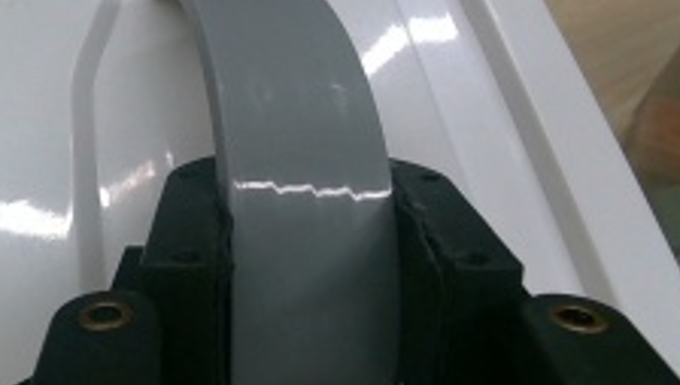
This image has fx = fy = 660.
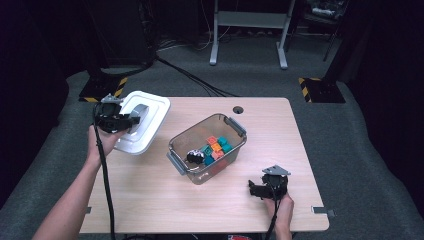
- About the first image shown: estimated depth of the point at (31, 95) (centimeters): 19
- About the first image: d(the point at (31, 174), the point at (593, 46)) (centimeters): 34
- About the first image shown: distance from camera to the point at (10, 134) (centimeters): 18
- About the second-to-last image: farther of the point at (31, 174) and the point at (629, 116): point at (629, 116)
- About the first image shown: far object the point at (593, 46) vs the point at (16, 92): point at (593, 46)
